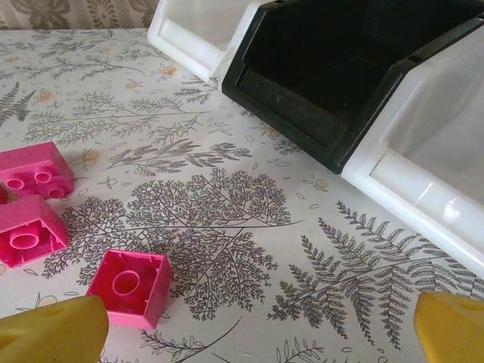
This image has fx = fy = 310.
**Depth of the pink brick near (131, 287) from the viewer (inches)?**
6.0

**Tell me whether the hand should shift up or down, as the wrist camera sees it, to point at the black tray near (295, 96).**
up

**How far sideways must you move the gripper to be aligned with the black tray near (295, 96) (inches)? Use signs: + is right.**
1.0

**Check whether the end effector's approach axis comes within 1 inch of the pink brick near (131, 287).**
Nope

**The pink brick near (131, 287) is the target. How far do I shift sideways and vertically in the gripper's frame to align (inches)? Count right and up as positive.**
[-2.5, -1.4]

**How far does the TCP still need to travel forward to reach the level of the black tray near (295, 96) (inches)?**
5.7

